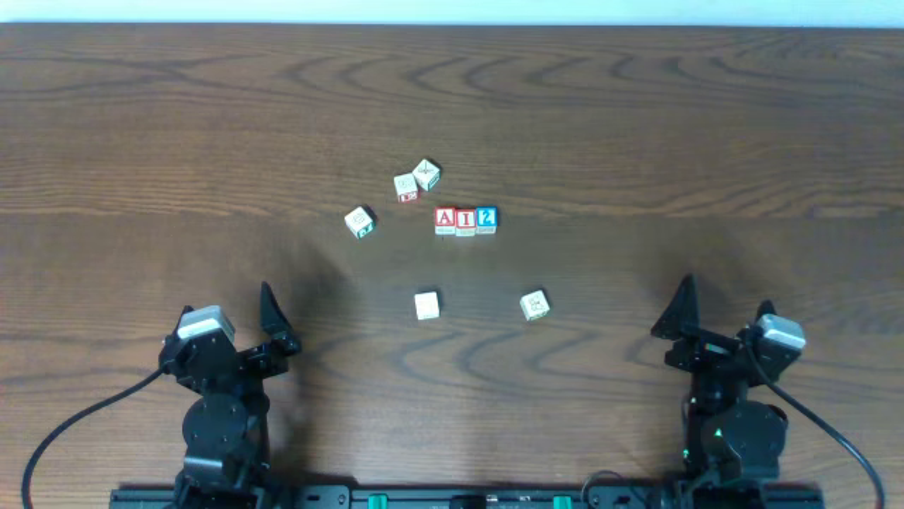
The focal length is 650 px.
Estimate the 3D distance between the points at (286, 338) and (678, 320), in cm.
42.3
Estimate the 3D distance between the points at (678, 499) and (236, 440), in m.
0.434
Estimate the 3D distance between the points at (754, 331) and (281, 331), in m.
0.541
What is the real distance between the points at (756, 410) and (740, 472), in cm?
5.9
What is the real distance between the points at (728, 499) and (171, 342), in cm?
59.7
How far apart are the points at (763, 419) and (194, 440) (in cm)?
51.4
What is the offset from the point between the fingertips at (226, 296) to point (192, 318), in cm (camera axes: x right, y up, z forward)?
-3.9, -2.6, -0.1
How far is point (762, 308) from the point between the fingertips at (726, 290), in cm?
4.7
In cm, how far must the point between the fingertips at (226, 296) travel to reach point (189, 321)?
5.0
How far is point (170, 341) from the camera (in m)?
0.699
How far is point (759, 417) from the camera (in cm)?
59.2
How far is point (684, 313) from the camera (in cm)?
69.0
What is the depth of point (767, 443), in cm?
58.3
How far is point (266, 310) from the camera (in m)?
0.705
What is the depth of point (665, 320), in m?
0.737
